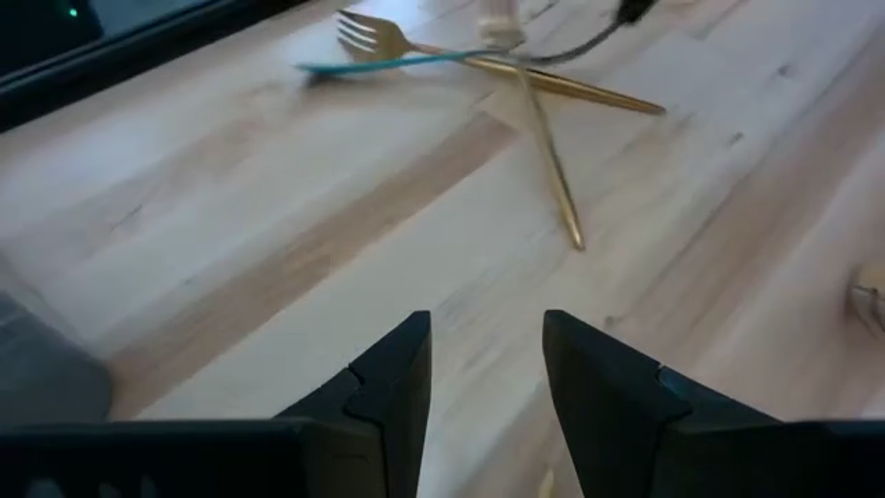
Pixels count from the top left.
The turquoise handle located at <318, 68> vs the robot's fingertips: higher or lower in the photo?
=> higher
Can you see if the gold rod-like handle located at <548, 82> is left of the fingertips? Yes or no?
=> no
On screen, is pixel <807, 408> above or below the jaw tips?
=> below
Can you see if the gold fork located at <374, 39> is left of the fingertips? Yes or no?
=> yes
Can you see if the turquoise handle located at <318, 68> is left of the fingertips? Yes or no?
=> yes
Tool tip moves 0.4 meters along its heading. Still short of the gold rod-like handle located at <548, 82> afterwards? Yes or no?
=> no
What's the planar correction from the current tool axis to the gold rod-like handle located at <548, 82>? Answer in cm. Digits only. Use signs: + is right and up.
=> [5.0, 6.0]
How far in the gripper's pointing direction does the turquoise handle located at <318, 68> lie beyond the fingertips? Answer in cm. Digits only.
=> 22.1
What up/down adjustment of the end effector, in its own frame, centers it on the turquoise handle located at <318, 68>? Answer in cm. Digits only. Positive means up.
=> 7.0
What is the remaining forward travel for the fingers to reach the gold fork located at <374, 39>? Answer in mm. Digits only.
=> 223
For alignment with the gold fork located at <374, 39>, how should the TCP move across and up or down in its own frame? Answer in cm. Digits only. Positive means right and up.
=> [-5.8, 8.7]
